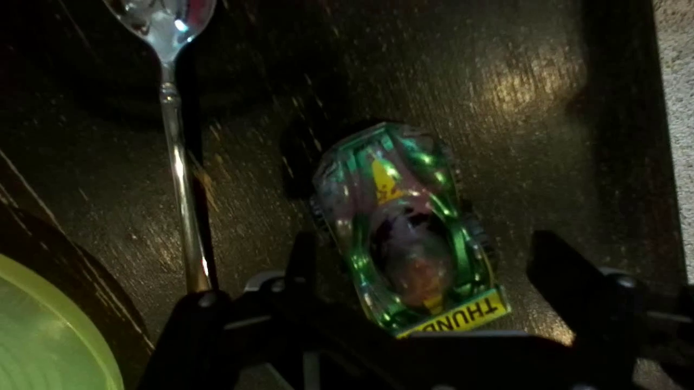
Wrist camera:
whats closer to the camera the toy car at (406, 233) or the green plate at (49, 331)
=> the toy car
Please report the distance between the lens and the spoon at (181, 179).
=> 162 mm
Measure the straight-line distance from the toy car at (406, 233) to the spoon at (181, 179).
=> 94 mm
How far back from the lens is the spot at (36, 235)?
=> 170 mm
